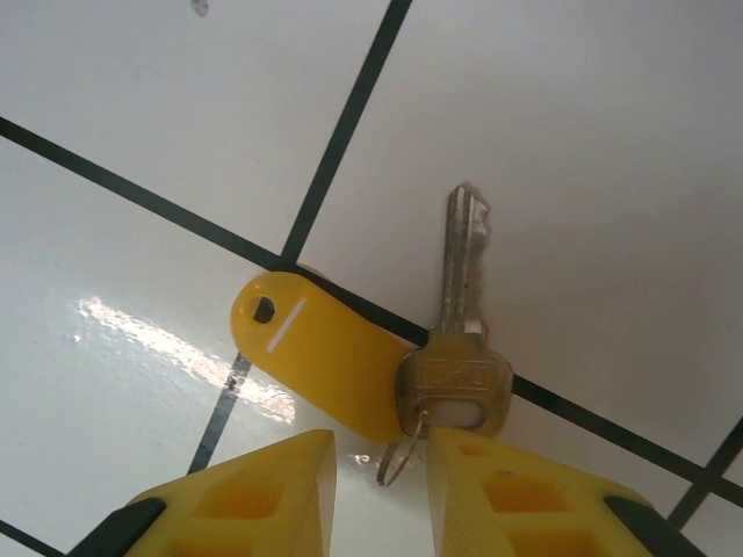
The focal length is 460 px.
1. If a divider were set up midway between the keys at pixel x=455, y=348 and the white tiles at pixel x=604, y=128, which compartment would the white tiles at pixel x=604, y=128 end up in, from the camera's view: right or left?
Right
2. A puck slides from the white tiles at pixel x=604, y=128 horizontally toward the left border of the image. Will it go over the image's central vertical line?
Yes
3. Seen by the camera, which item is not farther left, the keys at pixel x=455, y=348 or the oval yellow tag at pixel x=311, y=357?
The keys
